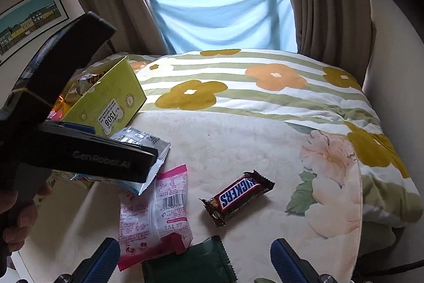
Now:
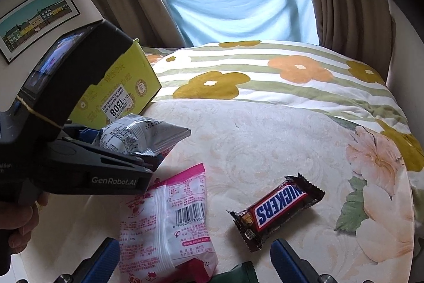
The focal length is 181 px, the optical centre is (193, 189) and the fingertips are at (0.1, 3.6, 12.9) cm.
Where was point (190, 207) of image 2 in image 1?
[173, 196]
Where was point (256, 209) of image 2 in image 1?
[220, 196]
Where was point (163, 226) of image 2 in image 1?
[153, 209]
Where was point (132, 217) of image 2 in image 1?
[130, 203]
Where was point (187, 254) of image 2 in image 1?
[170, 228]
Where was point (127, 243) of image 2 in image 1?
[126, 221]
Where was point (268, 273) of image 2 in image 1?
[233, 245]
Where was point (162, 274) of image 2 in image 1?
[151, 243]
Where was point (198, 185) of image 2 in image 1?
[181, 181]
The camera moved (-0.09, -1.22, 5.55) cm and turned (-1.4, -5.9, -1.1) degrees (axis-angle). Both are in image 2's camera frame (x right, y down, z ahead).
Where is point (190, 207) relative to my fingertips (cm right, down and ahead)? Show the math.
Match in image 1: (173, 196)
Lens distortion: small
Without the rotation = (173, 196) rotated by (1.4, 5.9, 1.1) degrees = (192, 191)
Shift in y = 191 − 207 = -16 px
Pixels from centre = 191 − 189 = 2 px
Depth = (focal length × move down − pixels from centre × move ahead) ÷ shift = (181 × (-1.22) − 2 × 5.55) ÷ (-16) = (-220.82 − 11.1) ÷ (-16) = -231.92 ÷ (-16) = 14.5 cm
Right of the camera = (x − centre x) × depth ÷ focal length = (190 − 193) × 14.5 ÷ 181 = -0.2 cm
Down from the camera = (y − centre y) × depth ÷ focal length = (207 − 189) × 14.5 ÷ 181 = 1.4 cm
From the fingertips = (right, down, depth) − fingertips = (-0.2, 1.4, 14.5) − (0.1, 3.6, 12.9) = (-0.3, -2.2, 1.6) cm
Is that point where the fingertips would close? no
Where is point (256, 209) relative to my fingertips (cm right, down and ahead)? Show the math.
Match in image 1: (220, 196)
Lens distortion: too large to triangulate
Estimated depth ≈ 13.8 cm
Right of the camera ≈ 5.0 cm
Down from the camera ≈ 1.6 cm
From the fingertips = (right, down, depth) − fingertips = (5.0, 1.6, 13.8) − (0.1, 3.6, 12.9) = (4.9, -2.0, 0.9) cm
Is that point where the fingertips would close? maybe
